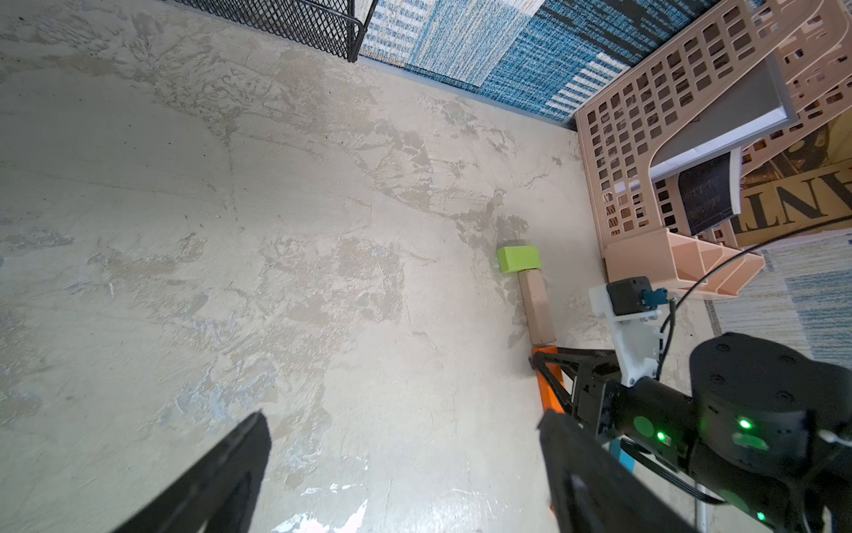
Sideways adjustment for the short lime green block at column 519, row 258? [inches] Positive means right. -> 5.2
How far in front of the end effector tip, along its axis, is the short lime green block at column 519, row 258? [inches] -> 11.1
